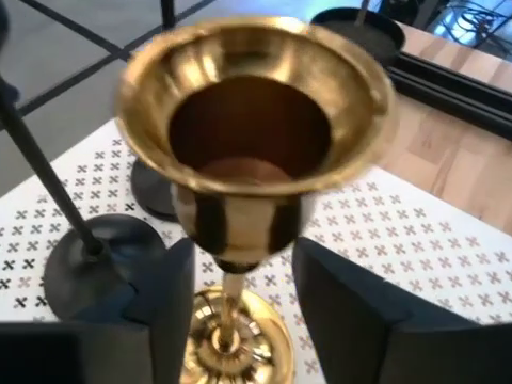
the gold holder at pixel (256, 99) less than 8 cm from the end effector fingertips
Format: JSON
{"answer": true}
